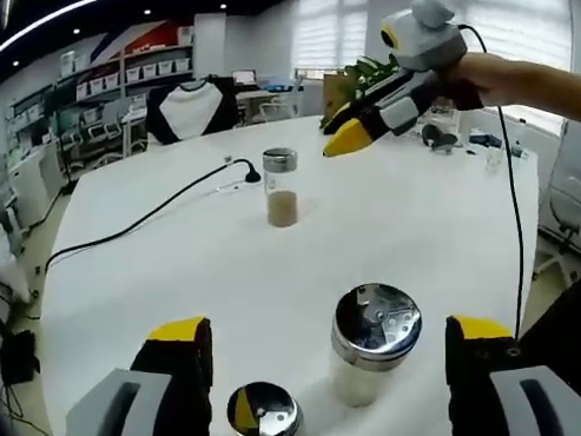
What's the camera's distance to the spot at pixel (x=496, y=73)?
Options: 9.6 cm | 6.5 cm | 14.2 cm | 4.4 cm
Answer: 14.2 cm
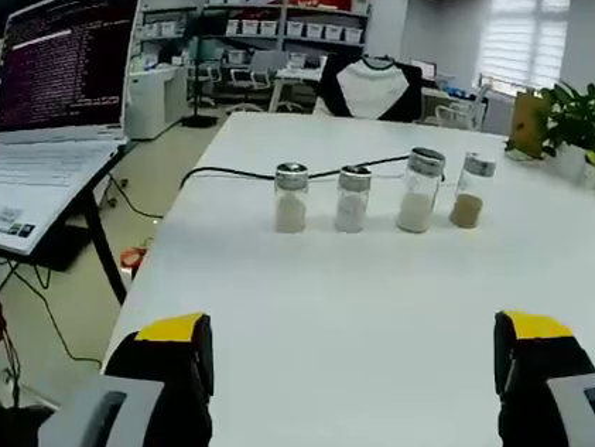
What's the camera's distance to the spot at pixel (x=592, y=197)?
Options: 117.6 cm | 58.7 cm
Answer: 58.7 cm
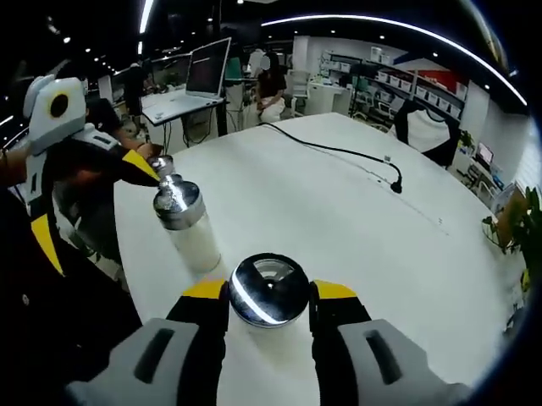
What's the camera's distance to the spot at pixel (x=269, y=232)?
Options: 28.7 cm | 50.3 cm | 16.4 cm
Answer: 28.7 cm
